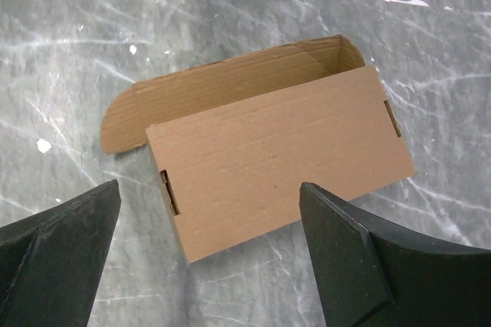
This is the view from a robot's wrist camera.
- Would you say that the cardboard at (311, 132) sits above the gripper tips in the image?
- Yes.
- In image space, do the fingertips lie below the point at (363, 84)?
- Yes.
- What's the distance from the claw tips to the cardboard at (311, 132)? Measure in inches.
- I estimate 4.2 inches.
